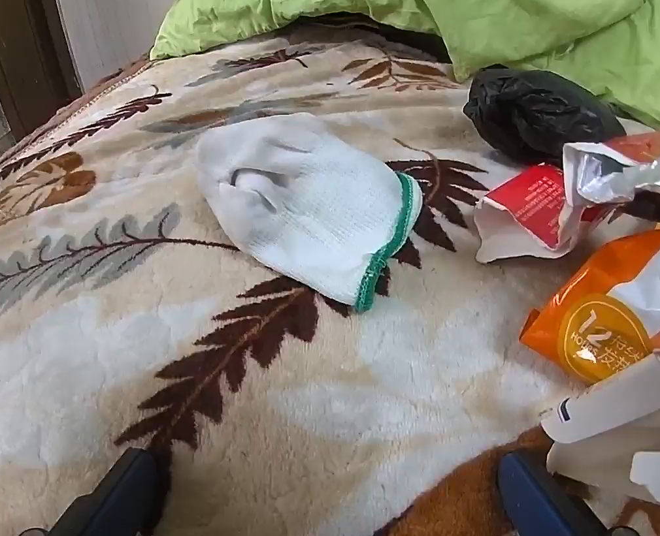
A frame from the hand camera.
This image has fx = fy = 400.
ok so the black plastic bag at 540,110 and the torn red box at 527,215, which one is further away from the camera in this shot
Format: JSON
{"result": "black plastic bag"}
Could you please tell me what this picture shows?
The picture shows a white knitted item with a green edge lying on a patterned blanket, with several packages and a black plastic bag to the right.
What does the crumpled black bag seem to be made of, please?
It seems to be made of thin plastic.
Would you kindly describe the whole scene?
A soft beige blanket with brown and grey leaf designs covers most of the view, and a white knitted item with a green edge rests on it. On the right are a crumpled black bag, a torn red and white package, an orange packet and some white objects. Bright green fabric lies at the back, and two dark gripper tips are visible at the bottom.
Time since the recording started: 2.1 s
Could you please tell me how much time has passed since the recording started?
2.1 seconds have passed since the recording started.
